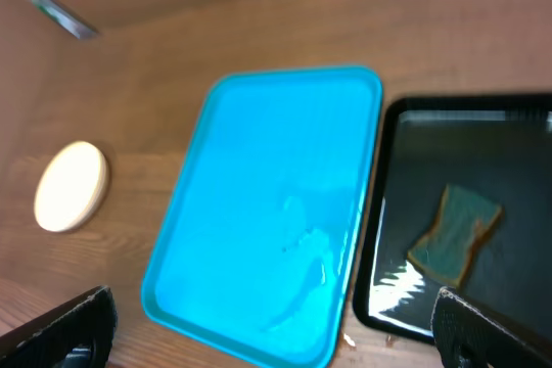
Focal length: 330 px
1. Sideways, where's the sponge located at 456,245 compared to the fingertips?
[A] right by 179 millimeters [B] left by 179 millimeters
[A]
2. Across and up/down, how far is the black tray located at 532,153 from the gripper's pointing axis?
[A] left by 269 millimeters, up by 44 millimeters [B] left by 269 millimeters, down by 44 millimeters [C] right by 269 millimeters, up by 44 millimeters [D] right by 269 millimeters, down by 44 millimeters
[D]
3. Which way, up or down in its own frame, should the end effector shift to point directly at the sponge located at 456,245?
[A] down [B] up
[A]
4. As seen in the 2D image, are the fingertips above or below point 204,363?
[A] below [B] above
[B]
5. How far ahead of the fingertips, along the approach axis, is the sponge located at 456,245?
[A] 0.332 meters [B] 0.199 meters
[B]
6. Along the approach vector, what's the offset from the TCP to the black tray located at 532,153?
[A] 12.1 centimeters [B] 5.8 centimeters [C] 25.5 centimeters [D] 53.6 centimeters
[C]
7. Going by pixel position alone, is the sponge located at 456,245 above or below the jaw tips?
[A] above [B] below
[A]
